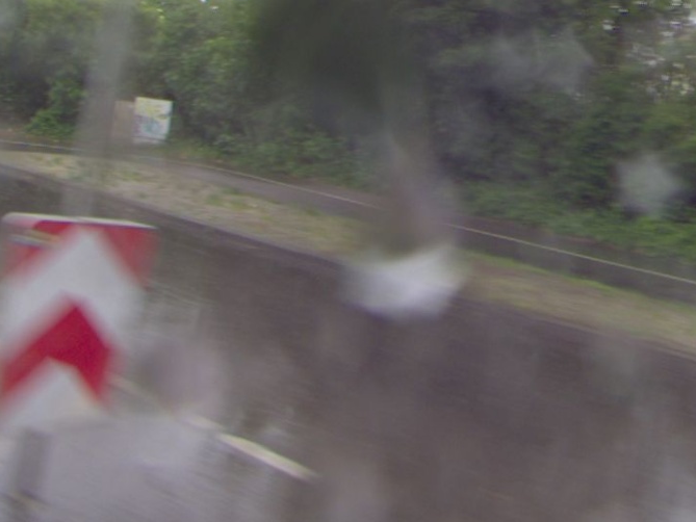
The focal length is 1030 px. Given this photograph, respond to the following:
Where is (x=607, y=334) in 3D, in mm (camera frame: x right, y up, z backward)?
(2275, -632, -8898)

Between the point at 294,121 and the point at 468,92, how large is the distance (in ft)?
23.6

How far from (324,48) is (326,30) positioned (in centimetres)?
95

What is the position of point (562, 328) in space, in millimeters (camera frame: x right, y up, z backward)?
(1925, -587, -9116)

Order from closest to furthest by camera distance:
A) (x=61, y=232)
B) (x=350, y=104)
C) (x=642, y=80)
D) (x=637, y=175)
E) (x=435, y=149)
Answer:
(x=61, y=232)
(x=637, y=175)
(x=642, y=80)
(x=435, y=149)
(x=350, y=104)

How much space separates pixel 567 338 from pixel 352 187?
13.4 metres

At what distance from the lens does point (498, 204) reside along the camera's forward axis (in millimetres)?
17959

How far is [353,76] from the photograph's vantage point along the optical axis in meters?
27.1

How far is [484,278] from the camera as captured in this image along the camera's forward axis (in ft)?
37.6

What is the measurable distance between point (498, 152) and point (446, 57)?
2.56 m

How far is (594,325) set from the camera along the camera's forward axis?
362 inches

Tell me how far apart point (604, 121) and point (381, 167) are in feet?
21.3

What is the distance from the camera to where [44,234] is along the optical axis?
12.5ft

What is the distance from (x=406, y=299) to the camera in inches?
418

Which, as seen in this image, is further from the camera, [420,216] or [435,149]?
[435,149]

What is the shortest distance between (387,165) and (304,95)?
391 cm

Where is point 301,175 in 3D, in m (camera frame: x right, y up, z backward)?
(-1.02, 1.92, -24.14)

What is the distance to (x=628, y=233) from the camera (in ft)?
50.8

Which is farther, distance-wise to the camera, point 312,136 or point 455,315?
point 312,136

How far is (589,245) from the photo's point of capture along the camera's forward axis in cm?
1593

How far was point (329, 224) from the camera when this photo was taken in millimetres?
15261

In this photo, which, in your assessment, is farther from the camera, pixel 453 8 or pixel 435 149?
pixel 435 149

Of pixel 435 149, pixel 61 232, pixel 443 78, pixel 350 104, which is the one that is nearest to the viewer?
pixel 61 232
